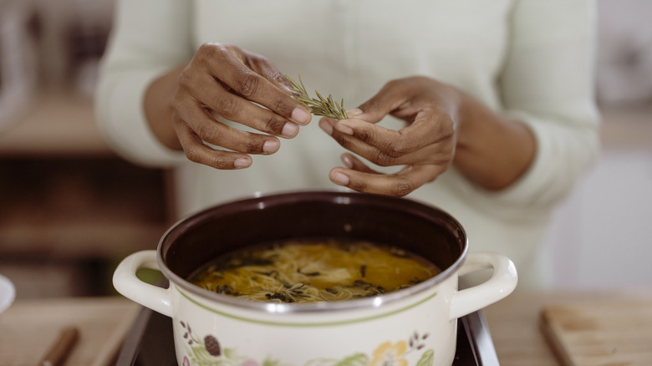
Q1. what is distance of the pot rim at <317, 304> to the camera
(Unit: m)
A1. 0.510 meters.

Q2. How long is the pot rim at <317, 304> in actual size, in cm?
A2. 18.7 centimeters.

